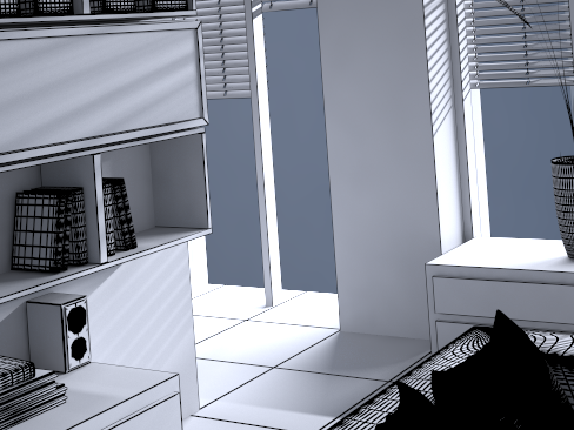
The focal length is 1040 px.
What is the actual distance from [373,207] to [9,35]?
95.7 inches

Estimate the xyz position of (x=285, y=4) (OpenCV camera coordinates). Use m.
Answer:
(-0.02, -1.18, 5.78)

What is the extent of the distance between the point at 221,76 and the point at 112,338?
2397 millimetres

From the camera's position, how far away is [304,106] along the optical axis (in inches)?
495

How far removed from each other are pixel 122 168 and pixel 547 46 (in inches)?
85.3

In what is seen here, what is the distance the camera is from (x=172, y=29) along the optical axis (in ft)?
12.5

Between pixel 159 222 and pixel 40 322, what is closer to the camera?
pixel 40 322

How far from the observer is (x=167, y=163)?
415 centimetres

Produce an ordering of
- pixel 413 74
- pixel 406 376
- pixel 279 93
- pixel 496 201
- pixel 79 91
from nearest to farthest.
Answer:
pixel 406 376
pixel 79 91
pixel 413 74
pixel 279 93
pixel 496 201

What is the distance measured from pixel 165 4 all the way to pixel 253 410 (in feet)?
5.66

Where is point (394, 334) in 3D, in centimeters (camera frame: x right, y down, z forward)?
(53, 58, 528)

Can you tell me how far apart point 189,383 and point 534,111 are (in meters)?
12.9

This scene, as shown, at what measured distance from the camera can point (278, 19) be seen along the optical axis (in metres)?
12.2

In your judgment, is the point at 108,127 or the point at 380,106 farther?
the point at 380,106

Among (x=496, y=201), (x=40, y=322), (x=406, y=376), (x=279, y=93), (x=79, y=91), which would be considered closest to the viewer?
(x=406, y=376)

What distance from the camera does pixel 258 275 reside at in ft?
40.1

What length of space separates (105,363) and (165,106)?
991 millimetres

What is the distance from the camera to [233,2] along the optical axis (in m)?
5.97

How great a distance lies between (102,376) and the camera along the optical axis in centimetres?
362

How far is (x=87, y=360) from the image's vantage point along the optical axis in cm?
375

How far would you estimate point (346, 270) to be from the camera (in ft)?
17.6

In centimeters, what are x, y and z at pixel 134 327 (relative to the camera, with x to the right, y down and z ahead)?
(-58, 42, 420)

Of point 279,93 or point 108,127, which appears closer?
point 108,127
